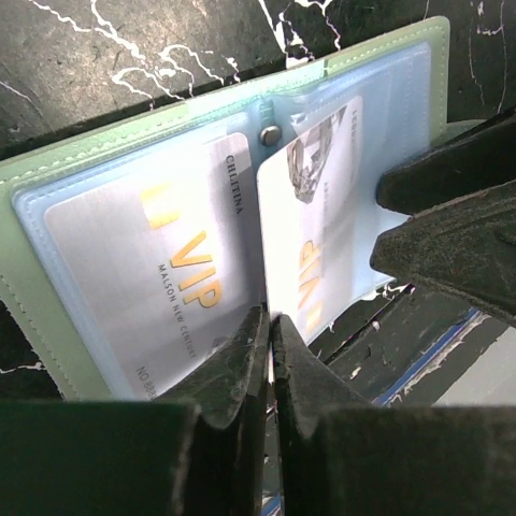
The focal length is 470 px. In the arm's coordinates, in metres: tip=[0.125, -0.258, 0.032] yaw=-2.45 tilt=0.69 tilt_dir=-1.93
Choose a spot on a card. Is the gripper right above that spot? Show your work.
Card: pixel (309, 174)
Going straight down, the gripper lands at: (251, 302)
Offset right in the image ≈ 0.019 m
Offset up in the image ≈ 0.042 m
Image right, in the arm's axes = (cos(yaw), sin(yaw)) = (cos(-2.45), sin(-2.45)) = (-0.770, -0.638)
Image up, in the arm's axes = (-sin(yaw), cos(yaw)) = (0.638, -0.770)
Move = offset right × image right + offset up × image up = 0.019 × (-0.770, -0.638) + 0.042 × (0.638, -0.770) = (0.012, -0.044) m
Goal = tip + move = (0.125, -0.258) + (0.012, -0.044) = (0.137, -0.302) m
Length of the move = √(0.012² + (-0.044)²) = 0.046 m
Lined up (within 0.02 m)? 0.046 ≥ 0.02, so no
